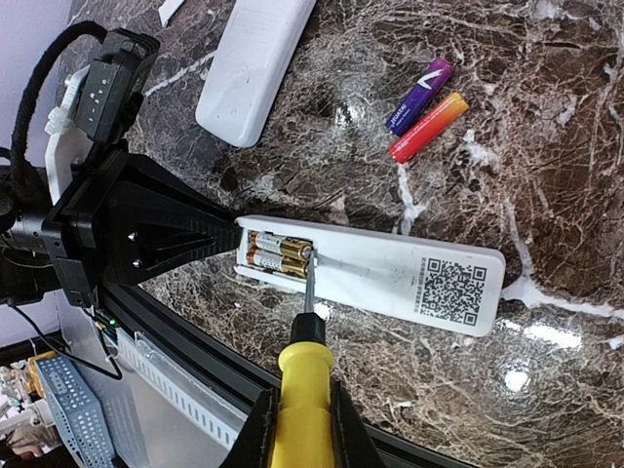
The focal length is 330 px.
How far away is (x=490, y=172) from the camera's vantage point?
0.13 meters

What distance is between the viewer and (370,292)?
15.1 cm

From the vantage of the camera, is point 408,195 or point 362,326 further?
point 362,326

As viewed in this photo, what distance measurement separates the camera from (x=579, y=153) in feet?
0.35

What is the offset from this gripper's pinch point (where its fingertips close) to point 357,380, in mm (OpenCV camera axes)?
(33, 36, 93)

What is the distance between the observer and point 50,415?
84.9 cm

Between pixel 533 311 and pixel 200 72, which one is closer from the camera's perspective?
pixel 533 311

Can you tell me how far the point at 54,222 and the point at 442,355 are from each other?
205mm

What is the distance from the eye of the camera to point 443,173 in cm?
14.4

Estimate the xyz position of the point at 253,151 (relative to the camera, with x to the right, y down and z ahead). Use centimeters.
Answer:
(-3.1, -5.3, 20.6)

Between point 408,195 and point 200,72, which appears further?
point 200,72

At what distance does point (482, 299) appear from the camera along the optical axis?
12.2 centimetres

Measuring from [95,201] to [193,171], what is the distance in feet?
0.34

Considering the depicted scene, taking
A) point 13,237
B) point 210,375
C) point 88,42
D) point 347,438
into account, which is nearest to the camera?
point 347,438

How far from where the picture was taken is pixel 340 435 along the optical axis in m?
0.07

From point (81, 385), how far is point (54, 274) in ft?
1.00

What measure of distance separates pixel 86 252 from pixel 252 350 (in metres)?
0.14

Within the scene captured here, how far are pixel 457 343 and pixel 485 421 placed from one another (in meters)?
0.05

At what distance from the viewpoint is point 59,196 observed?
0.468 feet

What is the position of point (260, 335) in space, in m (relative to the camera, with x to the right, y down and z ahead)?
(-0.029, 0.071, 0.226)

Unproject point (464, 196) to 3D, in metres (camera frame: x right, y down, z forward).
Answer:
(0.074, -0.017, 0.140)

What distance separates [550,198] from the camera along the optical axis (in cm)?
11.8

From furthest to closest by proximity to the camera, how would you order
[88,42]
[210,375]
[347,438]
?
[88,42]
[210,375]
[347,438]

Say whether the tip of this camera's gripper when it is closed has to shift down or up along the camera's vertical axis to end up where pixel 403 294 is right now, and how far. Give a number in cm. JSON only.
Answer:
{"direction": "up", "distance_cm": 2.5}

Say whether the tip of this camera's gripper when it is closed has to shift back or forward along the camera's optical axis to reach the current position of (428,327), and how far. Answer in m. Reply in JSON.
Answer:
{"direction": "forward", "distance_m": 0.065}

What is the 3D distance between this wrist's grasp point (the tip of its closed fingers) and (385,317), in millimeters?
90

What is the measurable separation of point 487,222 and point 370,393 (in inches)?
4.72
